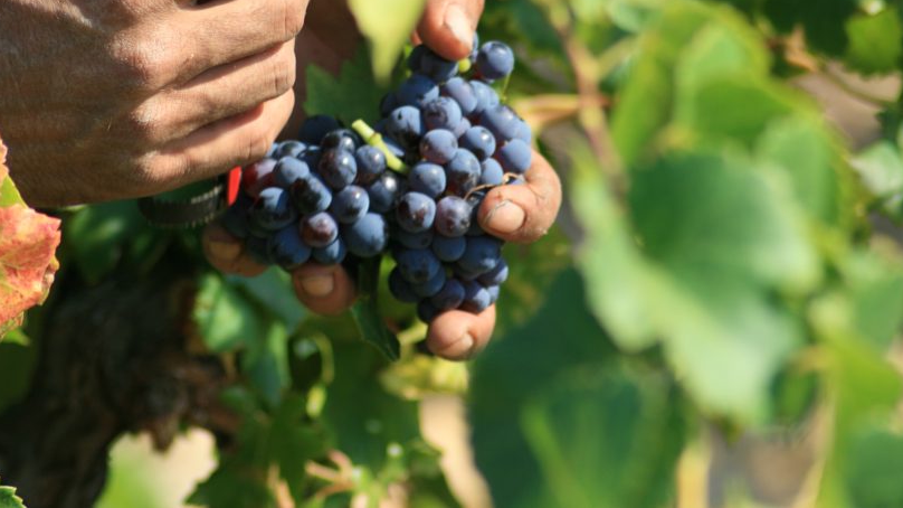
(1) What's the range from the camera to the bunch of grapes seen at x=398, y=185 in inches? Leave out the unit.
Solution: 35.1
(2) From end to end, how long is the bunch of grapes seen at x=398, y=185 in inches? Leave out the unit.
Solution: 5.6
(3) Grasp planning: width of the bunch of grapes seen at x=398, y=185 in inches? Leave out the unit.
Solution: 3.8
